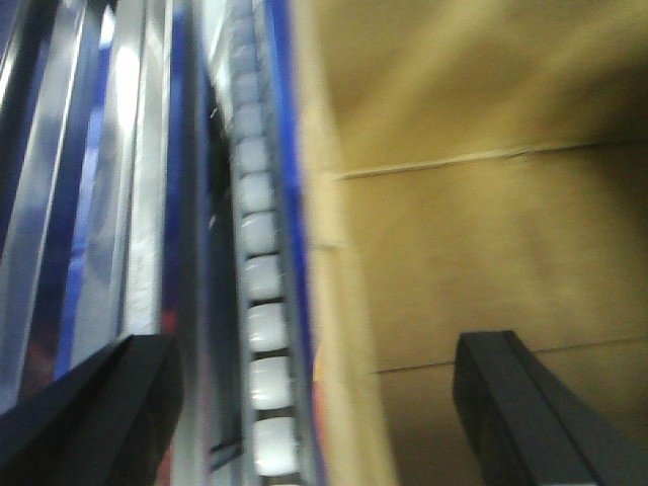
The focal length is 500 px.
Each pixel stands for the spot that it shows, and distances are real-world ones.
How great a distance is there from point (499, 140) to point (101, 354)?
0.357 m

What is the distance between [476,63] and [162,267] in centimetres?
24.8

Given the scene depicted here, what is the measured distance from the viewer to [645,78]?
0.343 metres

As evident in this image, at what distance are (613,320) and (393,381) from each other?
6.10 inches

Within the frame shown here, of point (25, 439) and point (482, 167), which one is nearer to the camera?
point (25, 439)

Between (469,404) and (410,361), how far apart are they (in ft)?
0.759

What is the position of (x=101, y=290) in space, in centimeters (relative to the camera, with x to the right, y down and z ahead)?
(-13.9, 4.6, 33.2)

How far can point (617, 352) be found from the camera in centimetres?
32.6

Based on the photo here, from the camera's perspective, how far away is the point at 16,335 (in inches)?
12.31

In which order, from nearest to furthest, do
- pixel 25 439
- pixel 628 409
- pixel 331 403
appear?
pixel 25 439, pixel 331 403, pixel 628 409

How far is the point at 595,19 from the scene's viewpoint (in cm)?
29.7

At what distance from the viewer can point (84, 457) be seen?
7.6 centimetres

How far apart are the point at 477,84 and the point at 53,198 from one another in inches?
12.51

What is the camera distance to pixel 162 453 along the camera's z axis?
4.13 inches

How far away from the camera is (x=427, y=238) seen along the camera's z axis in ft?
1.218

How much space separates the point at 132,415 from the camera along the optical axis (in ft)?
0.281

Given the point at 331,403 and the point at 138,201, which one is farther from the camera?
the point at 138,201

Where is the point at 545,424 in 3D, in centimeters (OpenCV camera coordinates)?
(3.6, 3.2, 7.9)

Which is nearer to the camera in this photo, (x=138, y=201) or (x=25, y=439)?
(x=25, y=439)

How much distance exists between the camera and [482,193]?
1.277ft

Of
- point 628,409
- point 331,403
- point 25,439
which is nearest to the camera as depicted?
point 25,439

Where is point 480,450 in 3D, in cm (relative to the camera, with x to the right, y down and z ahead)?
(3.2, 4.3, 9.5)

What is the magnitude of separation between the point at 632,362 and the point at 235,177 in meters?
0.313
